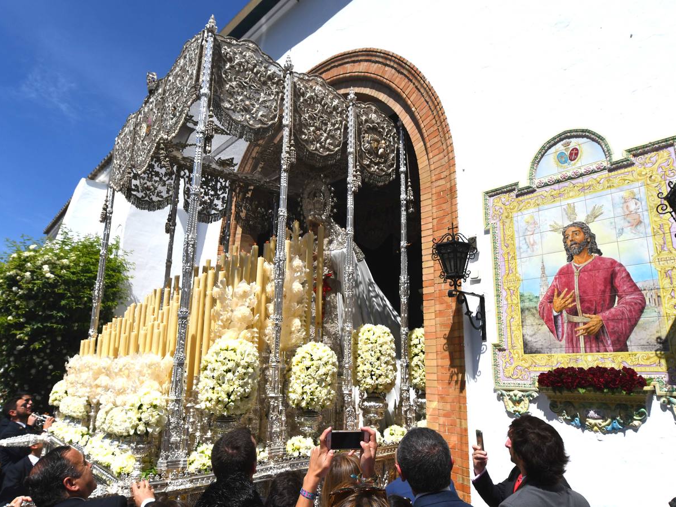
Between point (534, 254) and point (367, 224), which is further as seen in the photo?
point (367, 224)

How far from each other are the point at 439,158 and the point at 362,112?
1358 millimetres

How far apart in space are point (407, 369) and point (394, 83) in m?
4.22

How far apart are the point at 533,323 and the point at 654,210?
1.52m

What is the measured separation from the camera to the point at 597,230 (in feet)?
14.3

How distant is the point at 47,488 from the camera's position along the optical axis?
2157 millimetres

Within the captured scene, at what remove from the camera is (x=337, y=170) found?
7417 mm

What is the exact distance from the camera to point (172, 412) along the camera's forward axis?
4186mm

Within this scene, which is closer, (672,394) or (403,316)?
(672,394)

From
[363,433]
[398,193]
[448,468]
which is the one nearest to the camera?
[448,468]

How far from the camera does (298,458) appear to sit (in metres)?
4.66

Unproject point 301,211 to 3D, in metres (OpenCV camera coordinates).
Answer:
(-0.66, -0.76, 8.30)

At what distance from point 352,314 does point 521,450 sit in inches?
158

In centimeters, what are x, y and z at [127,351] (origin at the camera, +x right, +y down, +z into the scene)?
(-293, 136, 645)

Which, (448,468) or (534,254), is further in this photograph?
(534,254)

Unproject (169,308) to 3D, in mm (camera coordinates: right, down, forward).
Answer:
(-2153, 710, 5936)

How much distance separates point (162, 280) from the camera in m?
12.6

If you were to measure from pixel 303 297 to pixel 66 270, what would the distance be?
7.03 m

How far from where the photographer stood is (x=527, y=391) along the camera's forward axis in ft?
15.1

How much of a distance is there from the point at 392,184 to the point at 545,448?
7.41m

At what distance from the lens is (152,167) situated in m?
7.53

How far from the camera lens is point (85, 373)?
20.2 feet

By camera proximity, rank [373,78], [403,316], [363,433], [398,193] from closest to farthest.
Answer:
1. [363,433]
2. [403,316]
3. [373,78]
4. [398,193]
